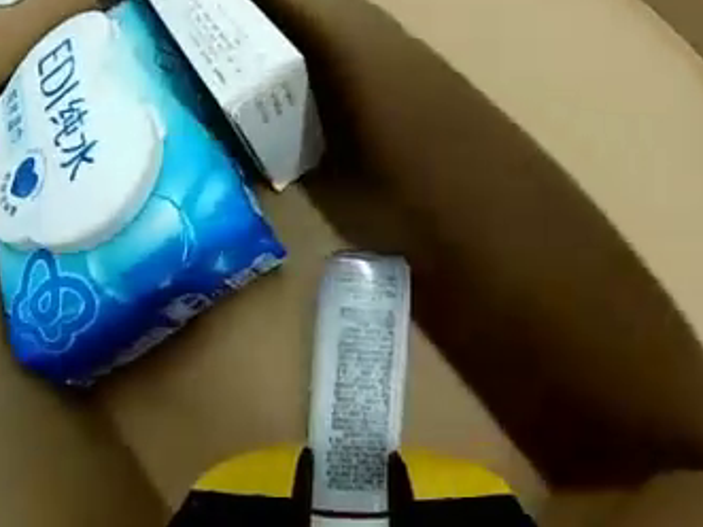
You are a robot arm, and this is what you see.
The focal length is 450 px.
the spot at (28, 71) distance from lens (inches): 5.4
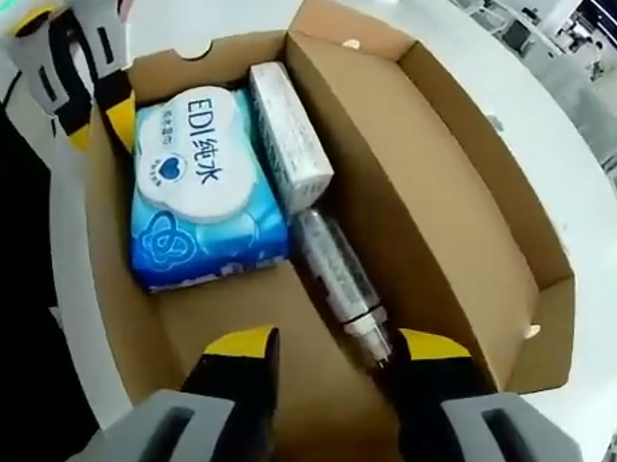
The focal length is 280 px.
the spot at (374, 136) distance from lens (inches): 6.2
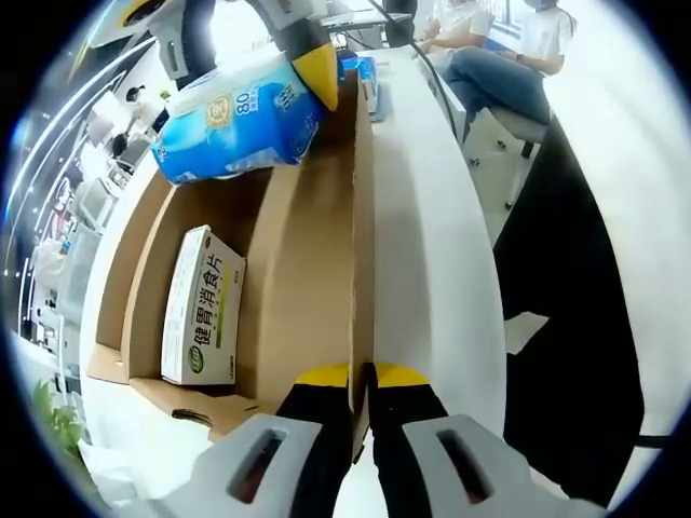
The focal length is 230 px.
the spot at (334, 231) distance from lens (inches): 7.6
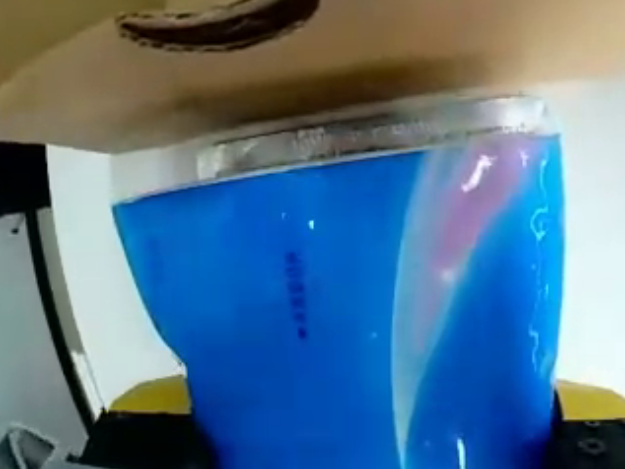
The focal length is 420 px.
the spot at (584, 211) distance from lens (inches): 4.3
